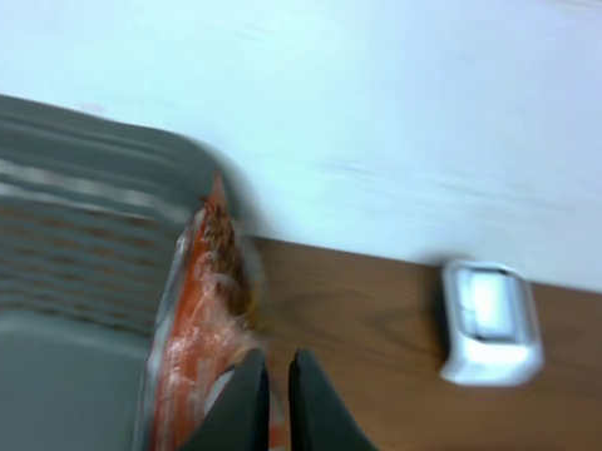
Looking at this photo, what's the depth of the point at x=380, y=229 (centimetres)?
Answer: 53.1 cm
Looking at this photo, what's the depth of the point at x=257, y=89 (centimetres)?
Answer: 39.1 cm
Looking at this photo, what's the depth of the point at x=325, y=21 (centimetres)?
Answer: 34.6 cm
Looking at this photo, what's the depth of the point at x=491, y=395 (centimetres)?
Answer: 47.5 cm
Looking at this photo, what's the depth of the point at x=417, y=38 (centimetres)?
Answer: 35.2 cm
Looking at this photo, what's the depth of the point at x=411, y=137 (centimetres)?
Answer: 42.2 cm
